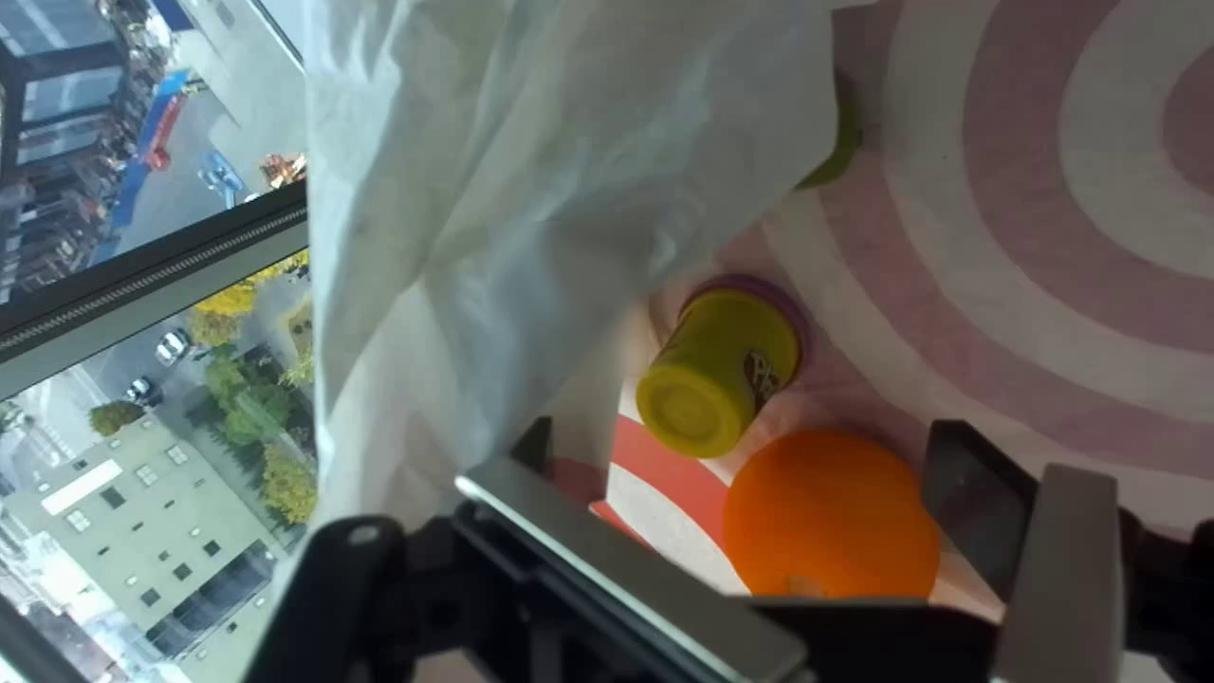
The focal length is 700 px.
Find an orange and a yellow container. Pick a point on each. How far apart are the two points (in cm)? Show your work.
Orange: at (832, 537), depth ≈ 23.1 cm
Yellow container: at (726, 361), depth ≈ 22.4 cm
Gap across the image ≈ 6.9 cm
Depth gap = 23.1 - 22.4 = 0.7 cm
Distance = √(gap across the image² + depth gap²) = √(6.9² + 0.7²) = 6.9 cm
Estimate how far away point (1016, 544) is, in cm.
12.7
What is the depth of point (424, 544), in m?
0.11
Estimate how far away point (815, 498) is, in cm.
23.8
